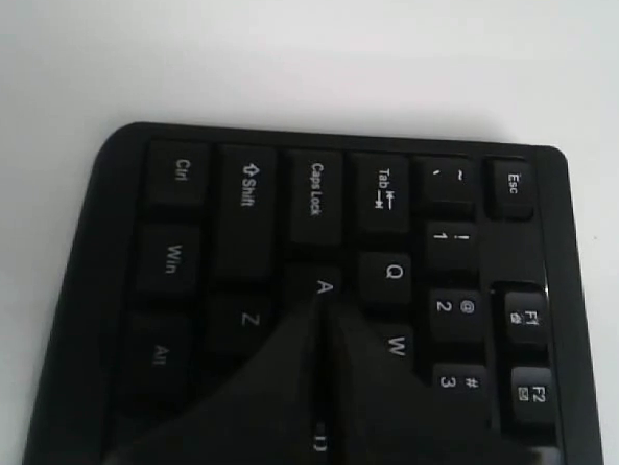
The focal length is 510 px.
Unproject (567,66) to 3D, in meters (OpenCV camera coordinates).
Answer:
(0.093, -0.060, 0.185)

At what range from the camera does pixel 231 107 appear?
6.58 inches

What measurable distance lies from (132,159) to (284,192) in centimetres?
4.4

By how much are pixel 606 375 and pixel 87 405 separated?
14.8 centimetres

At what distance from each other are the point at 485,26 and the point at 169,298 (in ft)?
0.477

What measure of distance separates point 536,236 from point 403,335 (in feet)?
0.162

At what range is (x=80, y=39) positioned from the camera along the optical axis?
6.60 inches

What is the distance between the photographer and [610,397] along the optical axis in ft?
0.516

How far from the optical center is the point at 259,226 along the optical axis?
5.47 inches

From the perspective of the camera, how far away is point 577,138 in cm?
17.8

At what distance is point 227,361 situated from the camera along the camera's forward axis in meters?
0.130

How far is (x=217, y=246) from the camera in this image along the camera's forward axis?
5.38 inches

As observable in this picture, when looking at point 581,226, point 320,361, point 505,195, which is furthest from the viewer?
point 581,226

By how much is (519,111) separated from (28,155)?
0.526ft

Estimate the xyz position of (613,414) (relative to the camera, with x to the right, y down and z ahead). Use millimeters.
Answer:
(91, 54, 156)

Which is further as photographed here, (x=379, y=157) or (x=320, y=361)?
(x=379, y=157)

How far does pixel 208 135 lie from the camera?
14.9cm

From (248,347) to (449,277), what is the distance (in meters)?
0.057

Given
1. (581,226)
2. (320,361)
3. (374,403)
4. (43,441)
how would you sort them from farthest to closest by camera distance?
1. (581,226)
2. (43,441)
3. (320,361)
4. (374,403)

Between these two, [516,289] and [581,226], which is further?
[581,226]

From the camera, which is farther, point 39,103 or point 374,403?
point 39,103

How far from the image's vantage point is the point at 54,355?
133mm

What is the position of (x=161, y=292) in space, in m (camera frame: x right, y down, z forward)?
(-0.038, 0.015, 0.133)
